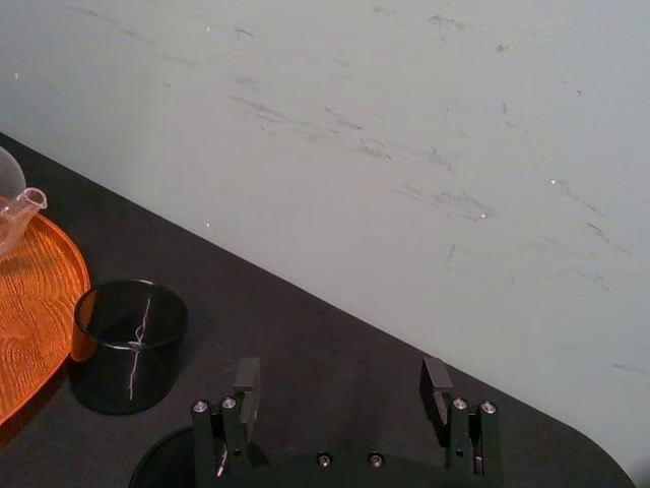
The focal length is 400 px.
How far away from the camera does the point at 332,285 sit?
0.435 m

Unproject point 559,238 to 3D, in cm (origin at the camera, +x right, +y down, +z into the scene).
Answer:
(20.4, -1.0, 35.0)

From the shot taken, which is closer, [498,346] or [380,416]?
[380,416]

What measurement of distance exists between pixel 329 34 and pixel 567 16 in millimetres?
189

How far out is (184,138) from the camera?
43.7cm

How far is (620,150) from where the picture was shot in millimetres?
315

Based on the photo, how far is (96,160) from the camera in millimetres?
486

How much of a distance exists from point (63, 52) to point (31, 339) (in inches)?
14.00

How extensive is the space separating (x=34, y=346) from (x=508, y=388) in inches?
16.37

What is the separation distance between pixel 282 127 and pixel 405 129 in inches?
4.77

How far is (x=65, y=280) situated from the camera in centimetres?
32.2

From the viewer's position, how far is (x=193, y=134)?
431 millimetres

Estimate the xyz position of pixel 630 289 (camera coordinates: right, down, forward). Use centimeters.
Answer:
(26.3, 3.4, 34.5)

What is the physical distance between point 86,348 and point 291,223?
0.788 ft

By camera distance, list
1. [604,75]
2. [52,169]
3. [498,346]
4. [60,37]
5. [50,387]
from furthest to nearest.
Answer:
[52,169]
[60,37]
[498,346]
[604,75]
[50,387]

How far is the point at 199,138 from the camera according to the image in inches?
16.95

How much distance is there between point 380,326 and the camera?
0.433 meters

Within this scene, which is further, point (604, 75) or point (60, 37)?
point (60, 37)

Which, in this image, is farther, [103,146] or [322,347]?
[103,146]

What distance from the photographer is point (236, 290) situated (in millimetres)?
397

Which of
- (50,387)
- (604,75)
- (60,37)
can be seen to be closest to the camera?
(50,387)

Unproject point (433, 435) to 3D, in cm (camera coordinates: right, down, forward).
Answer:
(8.5, 15.0, 32.1)

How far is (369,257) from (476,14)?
231 mm
